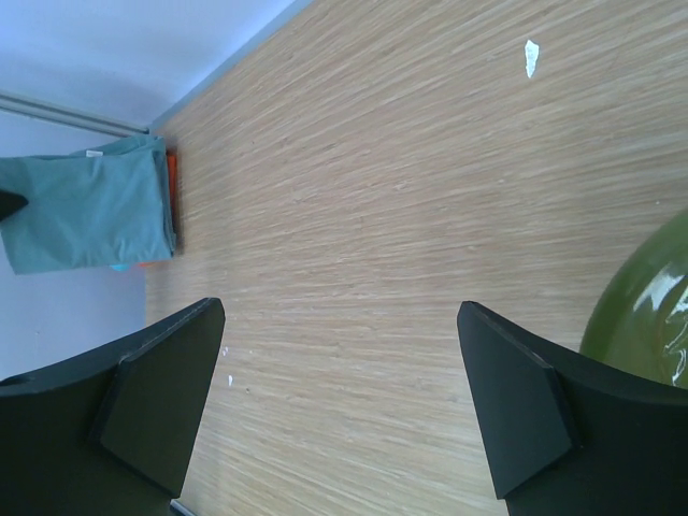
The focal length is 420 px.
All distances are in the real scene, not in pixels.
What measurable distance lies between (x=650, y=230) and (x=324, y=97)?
0.357 meters

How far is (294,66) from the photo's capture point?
0.533 m

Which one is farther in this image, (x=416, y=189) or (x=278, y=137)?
(x=278, y=137)

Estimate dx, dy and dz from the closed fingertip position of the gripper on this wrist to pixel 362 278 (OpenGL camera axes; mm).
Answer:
(20, -4, -281)

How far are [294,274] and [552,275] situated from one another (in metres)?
0.299

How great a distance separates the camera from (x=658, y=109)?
259 millimetres

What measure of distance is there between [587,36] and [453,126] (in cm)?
11.3

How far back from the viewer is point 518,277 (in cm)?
31.6

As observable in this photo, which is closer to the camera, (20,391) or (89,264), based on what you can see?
(20,391)

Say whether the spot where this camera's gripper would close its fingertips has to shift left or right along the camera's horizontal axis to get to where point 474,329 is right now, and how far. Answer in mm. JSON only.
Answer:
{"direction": "right", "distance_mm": 43}

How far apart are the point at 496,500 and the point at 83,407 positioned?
1.102ft

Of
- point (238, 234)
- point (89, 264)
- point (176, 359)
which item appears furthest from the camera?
point (89, 264)

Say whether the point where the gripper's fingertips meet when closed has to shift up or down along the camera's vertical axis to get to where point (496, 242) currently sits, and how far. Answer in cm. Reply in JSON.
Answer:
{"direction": "up", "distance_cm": 3.0}

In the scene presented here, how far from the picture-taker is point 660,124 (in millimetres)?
258

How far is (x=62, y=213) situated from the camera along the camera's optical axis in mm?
658

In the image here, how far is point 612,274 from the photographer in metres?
0.272

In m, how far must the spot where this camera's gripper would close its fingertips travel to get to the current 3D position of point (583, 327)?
0.213

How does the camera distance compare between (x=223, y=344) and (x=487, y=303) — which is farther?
(x=223, y=344)

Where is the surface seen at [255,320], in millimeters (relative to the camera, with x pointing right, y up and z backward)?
(-121, -85, -566)

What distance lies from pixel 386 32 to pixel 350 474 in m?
0.451

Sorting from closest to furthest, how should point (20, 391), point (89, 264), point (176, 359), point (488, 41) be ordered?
point (20, 391)
point (176, 359)
point (488, 41)
point (89, 264)

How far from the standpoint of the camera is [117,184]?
2.337 feet

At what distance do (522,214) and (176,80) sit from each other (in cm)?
67.6

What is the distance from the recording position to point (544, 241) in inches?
11.96

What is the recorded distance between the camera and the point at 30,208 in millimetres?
627

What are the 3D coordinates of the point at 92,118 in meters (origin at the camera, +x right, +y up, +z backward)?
(-0.530, 0.291, -0.873)

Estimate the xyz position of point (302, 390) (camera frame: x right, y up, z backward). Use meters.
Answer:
(-0.050, -0.155, -0.489)
